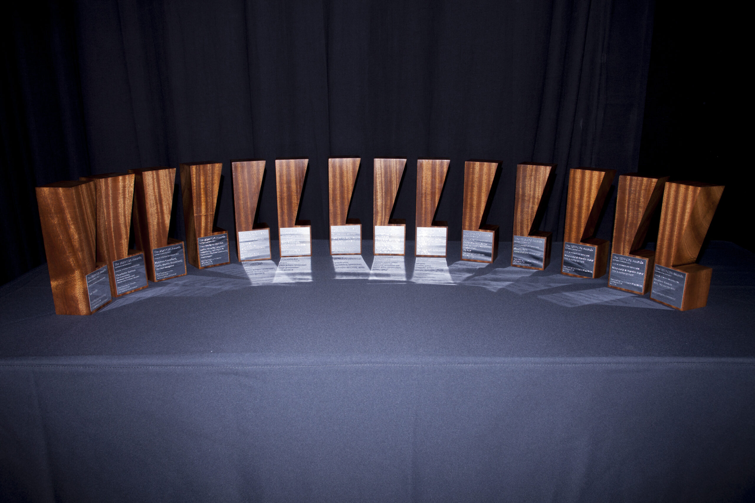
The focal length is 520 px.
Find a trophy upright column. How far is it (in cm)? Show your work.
Position in the image: (683, 243)
Edges: (676, 308), (692, 182)
Span in the image = sqrt((692 - 676)**2 + (308 - 182)**2) = 127 px
True span ~ 22.0 cm
Distance from the camera = focal length * true span / span in the image = 520 * 22.0 / 127 = 90.1 cm
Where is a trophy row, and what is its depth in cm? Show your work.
Position in the image: (158, 257)
Edges: (42, 225), (707, 225)
Span in the image = 707 - 42 = 665 px
True span ~ 127.9 cm
Distance from the camera = focal length * true span / span in the image = 520 * 127.9 / 665 = 100.0 cm
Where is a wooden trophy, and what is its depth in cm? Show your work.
Position in the image: (72, 247)
Edges: (62, 182), (83, 313)
Span in the image = sqrt((83 - 62)**2 + (313 - 182)**2) = 133 px
True span ~ 21.9 cm
Distance from the camera = focal length * true span / span in the image = 520 * 21.9 / 133 = 85.6 cm
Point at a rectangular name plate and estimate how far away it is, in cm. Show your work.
Position in the image: (98, 288)
Edges: (95, 310), (100, 267)
Span in the image = sqrt((100 - 95)**2 + (310 - 267)**2) = 43 px
True span ~ 7.5 cm
Distance from the camera = focal length * true span / span in the image = 520 * 7.5 / 43 = 90.7 cm
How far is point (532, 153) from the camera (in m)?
1.293
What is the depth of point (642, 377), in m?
0.752
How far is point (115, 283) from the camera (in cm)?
94.6
